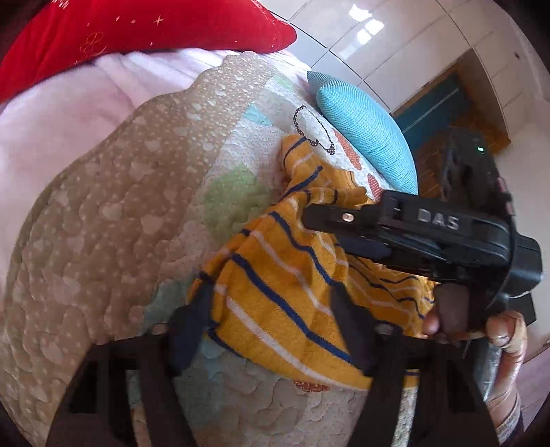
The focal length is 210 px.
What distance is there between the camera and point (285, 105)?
0.351 metres

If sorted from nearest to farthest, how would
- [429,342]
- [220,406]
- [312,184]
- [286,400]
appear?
[429,342], [220,406], [286,400], [312,184]

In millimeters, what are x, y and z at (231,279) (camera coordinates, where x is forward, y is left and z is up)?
(114, 24, -31)

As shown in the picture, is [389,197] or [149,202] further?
[149,202]

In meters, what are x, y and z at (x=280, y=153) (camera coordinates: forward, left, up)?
(0.260, -0.007, 0.088)

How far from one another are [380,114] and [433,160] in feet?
8.917

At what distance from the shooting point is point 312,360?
114mm

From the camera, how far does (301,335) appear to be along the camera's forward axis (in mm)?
119

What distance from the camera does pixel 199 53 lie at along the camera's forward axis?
0.299 metres

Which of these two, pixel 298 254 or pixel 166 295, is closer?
pixel 166 295

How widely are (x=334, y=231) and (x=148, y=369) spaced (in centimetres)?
12.8

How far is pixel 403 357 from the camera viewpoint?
55 millimetres

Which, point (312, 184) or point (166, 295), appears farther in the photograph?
point (312, 184)

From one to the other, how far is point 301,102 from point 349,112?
0.365 feet

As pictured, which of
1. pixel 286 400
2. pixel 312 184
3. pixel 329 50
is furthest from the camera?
pixel 329 50

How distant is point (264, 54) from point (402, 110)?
7.958ft

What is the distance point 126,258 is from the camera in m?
0.098

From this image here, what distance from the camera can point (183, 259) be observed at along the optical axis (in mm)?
122

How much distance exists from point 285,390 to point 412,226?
0.426ft

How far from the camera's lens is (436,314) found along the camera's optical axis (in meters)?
0.106

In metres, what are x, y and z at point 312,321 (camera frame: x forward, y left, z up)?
(0.128, -0.025, -0.064)

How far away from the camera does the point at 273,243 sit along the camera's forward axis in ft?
0.458

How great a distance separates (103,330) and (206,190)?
12.1cm
